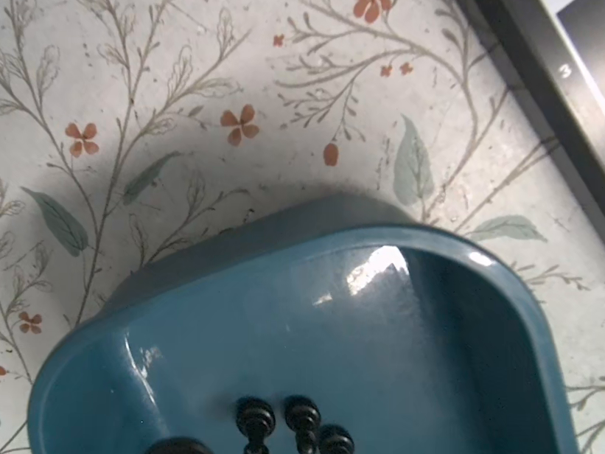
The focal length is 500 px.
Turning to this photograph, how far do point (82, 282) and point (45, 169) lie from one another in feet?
0.16

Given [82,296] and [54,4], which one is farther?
[82,296]

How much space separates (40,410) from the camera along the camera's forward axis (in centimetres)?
14.5

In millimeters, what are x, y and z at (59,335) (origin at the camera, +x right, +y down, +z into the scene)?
(-113, 47, 210)

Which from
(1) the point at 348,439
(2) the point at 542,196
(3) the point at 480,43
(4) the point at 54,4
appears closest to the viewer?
(4) the point at 54,4

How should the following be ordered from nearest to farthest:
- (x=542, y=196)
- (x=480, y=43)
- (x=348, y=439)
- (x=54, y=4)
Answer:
1. (x=54, y=4)
2. (x=480, y=43)
3. (x=542, y=196)
4. (x=348, y=439)

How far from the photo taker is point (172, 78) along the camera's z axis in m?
0.18

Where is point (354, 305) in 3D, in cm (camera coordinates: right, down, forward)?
(1.8, 3.1, 21.6)

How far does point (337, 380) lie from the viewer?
0.23 metres

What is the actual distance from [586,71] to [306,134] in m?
0.09

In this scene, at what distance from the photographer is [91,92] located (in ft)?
0.58

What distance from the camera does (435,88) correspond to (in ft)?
0.63

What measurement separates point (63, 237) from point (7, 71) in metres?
0.07

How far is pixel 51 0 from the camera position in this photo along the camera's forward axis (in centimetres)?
16.5

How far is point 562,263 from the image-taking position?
22.1cm

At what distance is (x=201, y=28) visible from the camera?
175 millimetres

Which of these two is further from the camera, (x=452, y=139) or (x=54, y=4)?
(x=452, y=139)

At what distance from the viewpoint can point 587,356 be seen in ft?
0.78

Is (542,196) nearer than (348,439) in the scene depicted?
Yes

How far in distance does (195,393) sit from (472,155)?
5.77 inches

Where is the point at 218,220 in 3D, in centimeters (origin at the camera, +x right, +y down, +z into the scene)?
(-3.6, -0.2, 20.1)

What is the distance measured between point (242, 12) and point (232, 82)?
22mm

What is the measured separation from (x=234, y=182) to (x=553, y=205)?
0.12 meters
